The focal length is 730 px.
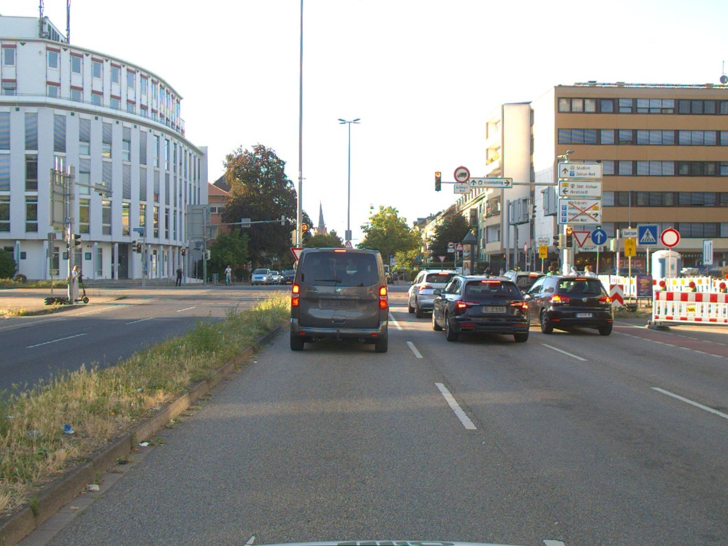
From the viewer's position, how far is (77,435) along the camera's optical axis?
6.01 metres

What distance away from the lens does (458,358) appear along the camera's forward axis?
13330 mm

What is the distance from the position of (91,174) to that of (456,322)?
2438 inches

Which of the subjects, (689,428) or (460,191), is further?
(460,191)

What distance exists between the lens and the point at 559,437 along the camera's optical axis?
7011 millimetres

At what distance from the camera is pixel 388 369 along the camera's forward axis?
38.3 feet

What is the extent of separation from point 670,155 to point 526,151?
14.2 meters

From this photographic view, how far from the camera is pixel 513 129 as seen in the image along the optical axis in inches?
3051

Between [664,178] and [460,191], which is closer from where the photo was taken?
[460,191]

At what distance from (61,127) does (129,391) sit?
66.9 meters

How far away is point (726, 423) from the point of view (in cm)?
773

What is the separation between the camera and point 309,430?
7280 mm

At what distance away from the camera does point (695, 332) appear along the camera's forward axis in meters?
20.2

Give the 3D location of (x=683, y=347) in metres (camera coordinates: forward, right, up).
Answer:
(15.96, 6.91, -1.53)

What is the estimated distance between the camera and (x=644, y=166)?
2780 inches

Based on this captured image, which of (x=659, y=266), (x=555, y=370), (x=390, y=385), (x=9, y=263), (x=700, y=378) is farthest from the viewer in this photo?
(x=9, y=263)

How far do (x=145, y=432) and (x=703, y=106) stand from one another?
75.2 meters

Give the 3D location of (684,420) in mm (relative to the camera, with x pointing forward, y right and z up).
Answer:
(7820, 3391, -1489)

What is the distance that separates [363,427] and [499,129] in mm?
73493

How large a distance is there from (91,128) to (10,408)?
69663 mm

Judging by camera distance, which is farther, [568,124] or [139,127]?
[139,127]

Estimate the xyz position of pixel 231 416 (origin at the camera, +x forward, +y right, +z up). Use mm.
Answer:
(7710, -1389, -1439)

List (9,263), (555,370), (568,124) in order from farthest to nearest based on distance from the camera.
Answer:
(568,124) → (9,263) → (555,370)
